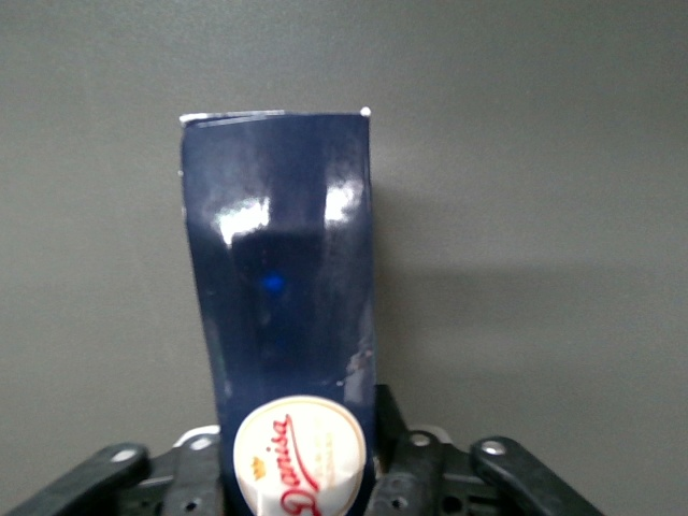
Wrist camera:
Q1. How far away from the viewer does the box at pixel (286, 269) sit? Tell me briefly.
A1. 9.1 cm, roughly.

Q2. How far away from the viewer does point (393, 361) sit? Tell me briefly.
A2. 22.1 cm, roughly.

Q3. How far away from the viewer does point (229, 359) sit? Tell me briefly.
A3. 9.5 cm, roughly.

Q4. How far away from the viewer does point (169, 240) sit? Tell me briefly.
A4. 21.9 cm, roughly.

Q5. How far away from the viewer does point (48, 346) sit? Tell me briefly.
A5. 22.6 cm, roughly.

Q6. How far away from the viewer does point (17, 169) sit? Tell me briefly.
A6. 21.8 cm, roughly.

